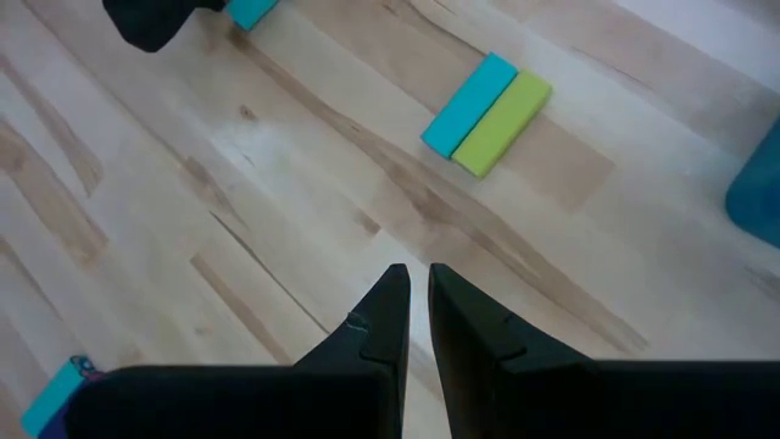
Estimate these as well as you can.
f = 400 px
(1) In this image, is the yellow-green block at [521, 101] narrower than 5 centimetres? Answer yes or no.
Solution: yes
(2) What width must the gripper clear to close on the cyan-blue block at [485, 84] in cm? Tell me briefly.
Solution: The physical width of the cyan-blue block at [485, 84] comes out to 2.4 centimetres.
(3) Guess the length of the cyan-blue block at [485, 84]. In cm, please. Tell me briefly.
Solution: The estimate for the length of the cyan-blue block at [485, 84] is 7.6 centimetres.
